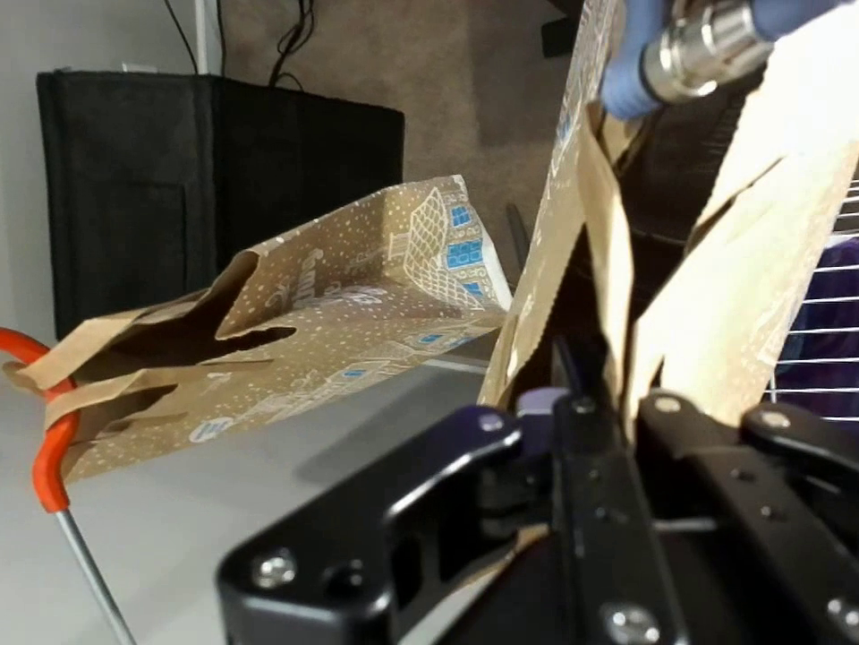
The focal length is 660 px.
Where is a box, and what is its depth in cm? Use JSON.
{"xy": [128, 205], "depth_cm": 142.0}
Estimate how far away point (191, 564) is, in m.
0.93
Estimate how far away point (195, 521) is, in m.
1.03
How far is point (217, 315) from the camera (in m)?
0.51
